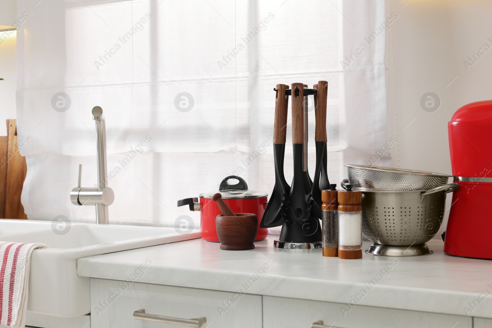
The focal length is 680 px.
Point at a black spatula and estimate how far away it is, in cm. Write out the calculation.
Location: (299, 185)
Opposite edges: (296, 83), (301, 242)
Span in the image = √((301 − 296)² + (242 − 83)²) = 159 px
True span ≈ 34.5 cm
Distance from the camera = focal length × true span ÷ span in the image = 680 × 34.5 ÷ 159 = 147.5 cm
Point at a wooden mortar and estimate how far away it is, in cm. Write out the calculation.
Location: (236, 231)
Opposite edges: (217, 234), (257, 228)
Span in the image = √((257 − 217)² + (234 − 228)²) = 40 px
True span ≈ 8.7 cm
Distance from the camera = focal length × true span ÷ span in the image = 680 × 8.7 ÷ 40 = 147.9 cm
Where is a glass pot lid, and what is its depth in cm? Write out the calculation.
Location: (235, 190)
Opposite edges: (200, 194), (267, 194)
Span in the image = 267 − 200 = 67 px
True span ≈ 15.8 cm
Distance from the camera = focal length × true span ÷ span in the image = 680 × 15.8 ÷ 67 = 160.4 cm
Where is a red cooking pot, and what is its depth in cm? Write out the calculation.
Location: (233, 202)
Opposite edges: (177, 205), (266, 200)
Span in the image = √((266 − 177)² + (205 − 200)²) = 89 px
True span ≈ 20.5 cm
Distance from the camera = focal length × true span ÷ span in the image = 680 × 20.5 ÷ 89 = 156.6 cm
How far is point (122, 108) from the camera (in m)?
1.93
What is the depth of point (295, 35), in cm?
169.4
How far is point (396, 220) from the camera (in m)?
1.35
